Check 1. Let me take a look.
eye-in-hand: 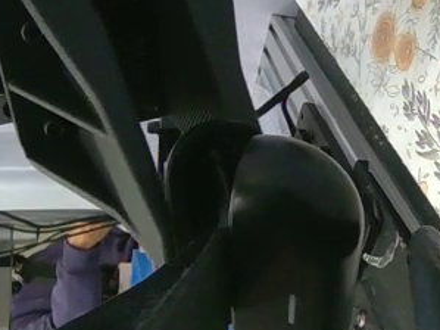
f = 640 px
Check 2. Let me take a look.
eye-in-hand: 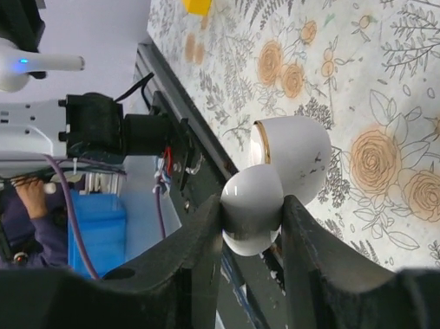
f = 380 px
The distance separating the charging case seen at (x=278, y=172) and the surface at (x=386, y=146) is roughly 108 millimeters.
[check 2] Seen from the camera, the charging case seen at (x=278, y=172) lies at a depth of 138 millimeters.
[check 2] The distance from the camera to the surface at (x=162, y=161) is 605 millimeters.
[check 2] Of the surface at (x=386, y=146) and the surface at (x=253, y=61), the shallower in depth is the surface at (x=386, y=146).
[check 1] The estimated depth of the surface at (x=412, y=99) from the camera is 421 millimeters.
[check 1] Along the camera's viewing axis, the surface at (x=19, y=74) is 185 millimeters out.
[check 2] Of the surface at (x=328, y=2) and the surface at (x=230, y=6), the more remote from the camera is the surface at (x=230, y=6).
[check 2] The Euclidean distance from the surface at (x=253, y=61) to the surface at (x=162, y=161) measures 293 millimeters.
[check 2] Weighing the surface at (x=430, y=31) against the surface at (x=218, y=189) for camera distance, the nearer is the surface at (x=430, y=31).
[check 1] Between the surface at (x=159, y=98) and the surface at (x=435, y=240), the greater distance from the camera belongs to the surface at (x=159, y=98).
